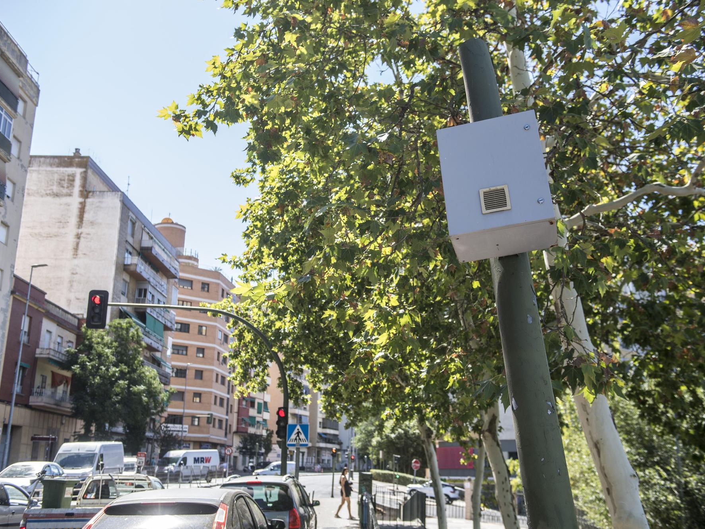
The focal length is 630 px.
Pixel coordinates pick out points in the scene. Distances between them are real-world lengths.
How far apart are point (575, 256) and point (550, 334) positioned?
27.1 inches

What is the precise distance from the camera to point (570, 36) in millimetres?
6722

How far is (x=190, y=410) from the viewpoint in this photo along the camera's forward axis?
2944 inches

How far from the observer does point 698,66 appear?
6487 mm

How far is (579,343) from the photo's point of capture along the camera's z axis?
457 cm

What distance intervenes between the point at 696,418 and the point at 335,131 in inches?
286

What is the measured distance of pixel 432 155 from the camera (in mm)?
7252

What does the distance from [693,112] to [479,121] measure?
4516 millimetres

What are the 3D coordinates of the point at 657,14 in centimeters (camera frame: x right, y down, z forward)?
(382, -313, 787)

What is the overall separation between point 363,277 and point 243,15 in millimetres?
3880

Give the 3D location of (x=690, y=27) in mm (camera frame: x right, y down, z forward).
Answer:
(2795, -1964, 5209)

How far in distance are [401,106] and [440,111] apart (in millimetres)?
981

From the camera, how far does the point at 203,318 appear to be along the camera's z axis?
260 feet

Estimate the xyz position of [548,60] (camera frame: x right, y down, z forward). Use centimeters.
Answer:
(233, -242, 749)

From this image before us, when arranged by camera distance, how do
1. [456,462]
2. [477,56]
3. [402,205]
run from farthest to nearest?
1. [456,462]
2. [402,205]
3. [477,56]

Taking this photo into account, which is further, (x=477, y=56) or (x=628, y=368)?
(x=628, y=368)

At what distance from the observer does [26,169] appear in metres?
38.2

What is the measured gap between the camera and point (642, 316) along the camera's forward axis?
9922mm

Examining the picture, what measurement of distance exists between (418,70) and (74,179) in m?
45.8

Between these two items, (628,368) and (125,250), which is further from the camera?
(125,250)

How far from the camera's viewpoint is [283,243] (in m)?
8.23

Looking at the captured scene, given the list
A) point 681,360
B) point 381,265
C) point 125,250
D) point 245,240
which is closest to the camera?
point 381,265

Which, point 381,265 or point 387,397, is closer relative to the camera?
point 381,265
